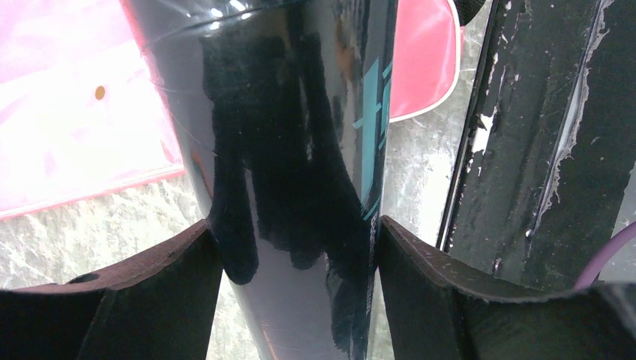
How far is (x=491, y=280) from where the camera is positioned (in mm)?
80

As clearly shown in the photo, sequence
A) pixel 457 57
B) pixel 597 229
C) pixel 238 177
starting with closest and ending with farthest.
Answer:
pixel 238 177
pixel 457 57
pixel 597 229

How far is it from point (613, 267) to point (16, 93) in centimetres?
51.6

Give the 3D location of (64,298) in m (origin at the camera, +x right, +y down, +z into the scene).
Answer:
(-0.041, 0.019, 0.052)

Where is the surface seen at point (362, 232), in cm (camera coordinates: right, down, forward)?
(1.5, 1.7, 10.9)

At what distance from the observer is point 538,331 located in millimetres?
46

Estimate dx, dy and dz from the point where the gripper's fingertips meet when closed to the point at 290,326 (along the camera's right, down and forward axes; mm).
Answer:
(-4, 39, -23)

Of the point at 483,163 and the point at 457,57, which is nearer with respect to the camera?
the point at 457,57

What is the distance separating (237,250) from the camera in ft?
0.352

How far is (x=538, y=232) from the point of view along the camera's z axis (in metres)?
0.259

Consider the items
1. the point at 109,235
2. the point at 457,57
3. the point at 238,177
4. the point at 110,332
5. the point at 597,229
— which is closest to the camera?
the point at 110,332

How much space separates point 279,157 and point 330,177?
1.6 centimetres

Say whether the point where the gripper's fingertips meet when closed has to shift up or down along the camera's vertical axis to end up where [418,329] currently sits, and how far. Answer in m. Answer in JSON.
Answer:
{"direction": "down", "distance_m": 0.024}

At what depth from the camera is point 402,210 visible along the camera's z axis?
0.894 ft

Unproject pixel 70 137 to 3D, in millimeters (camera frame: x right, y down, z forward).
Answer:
(-213, -38, 276)

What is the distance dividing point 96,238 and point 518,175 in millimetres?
381

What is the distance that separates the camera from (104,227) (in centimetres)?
30.5

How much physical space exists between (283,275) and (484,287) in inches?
2.41

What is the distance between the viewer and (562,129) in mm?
245

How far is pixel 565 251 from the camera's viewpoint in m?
0.258

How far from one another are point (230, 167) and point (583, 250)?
298mm

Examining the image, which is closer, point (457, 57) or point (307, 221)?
point (307, 221)

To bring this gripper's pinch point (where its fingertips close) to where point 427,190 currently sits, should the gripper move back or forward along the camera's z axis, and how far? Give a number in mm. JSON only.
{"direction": "forward", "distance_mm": 118}

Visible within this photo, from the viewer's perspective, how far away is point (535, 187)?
25.5 cm

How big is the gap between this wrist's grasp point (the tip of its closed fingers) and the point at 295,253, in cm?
4.8

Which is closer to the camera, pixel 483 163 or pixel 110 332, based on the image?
pixel 110 332

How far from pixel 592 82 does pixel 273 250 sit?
274 millimetres
